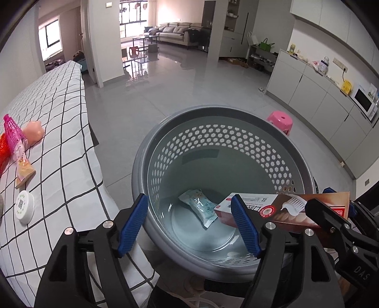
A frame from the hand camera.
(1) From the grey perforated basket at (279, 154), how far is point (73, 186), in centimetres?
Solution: 31.3
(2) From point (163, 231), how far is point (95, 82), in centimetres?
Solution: 262.4
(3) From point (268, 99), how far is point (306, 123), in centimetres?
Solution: 69.3
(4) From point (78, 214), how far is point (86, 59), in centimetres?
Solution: 311.9
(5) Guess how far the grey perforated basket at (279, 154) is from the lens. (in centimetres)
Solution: 23.5
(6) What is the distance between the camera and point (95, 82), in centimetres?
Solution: 178.0
